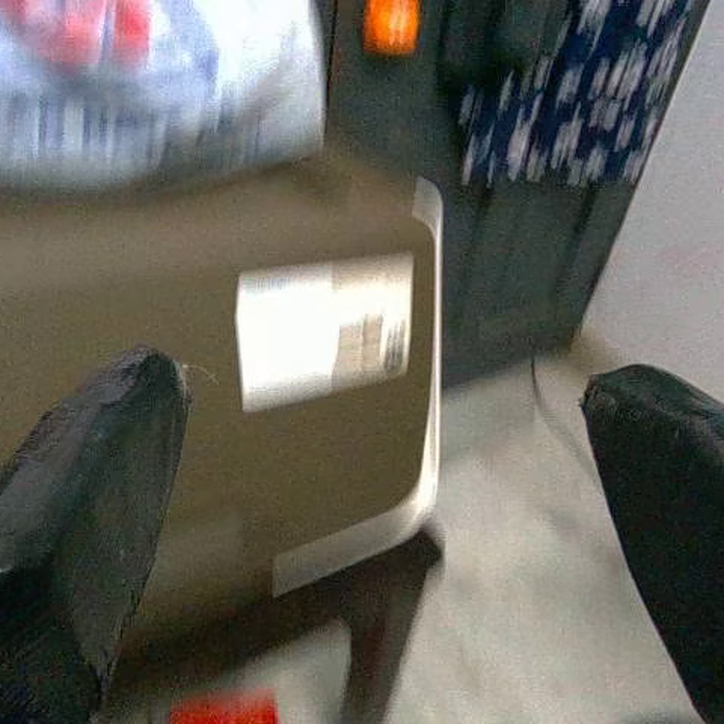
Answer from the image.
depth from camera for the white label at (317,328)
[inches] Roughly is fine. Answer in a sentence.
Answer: The depth is 12 inches.
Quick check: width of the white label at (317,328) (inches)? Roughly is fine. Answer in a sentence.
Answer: I'd put it at 3 inches.
